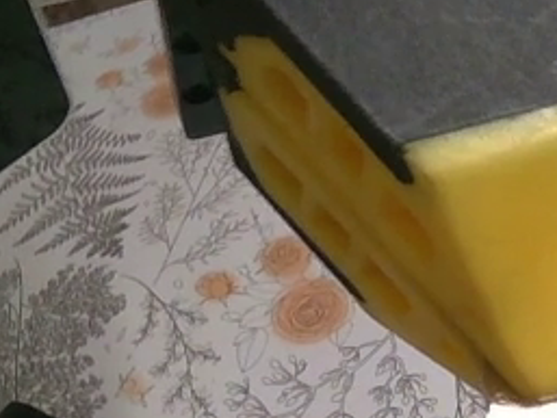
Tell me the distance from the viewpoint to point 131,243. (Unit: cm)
48.2 centimetres
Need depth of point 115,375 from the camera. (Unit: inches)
16.4 inches
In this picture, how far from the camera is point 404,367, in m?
0.374 metres
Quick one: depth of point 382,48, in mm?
97 millimetres
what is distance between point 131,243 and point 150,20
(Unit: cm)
22.8 centimetres
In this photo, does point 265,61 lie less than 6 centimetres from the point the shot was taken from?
no
